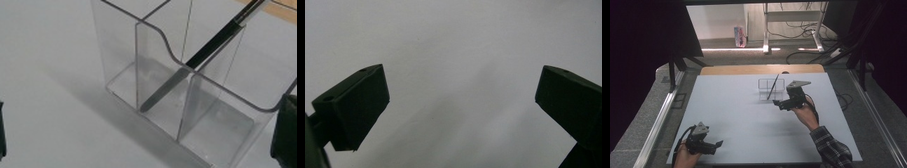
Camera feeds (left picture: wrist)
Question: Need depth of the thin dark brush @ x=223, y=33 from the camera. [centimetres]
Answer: 17.7cm.

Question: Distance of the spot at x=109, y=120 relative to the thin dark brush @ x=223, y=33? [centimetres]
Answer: 11.4cm.

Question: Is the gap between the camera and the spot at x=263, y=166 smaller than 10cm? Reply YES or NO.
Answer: NO.

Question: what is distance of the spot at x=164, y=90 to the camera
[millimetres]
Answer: 182mm.

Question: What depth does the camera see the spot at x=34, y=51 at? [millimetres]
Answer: 282mm.

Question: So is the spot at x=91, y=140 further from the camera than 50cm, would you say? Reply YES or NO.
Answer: NO.

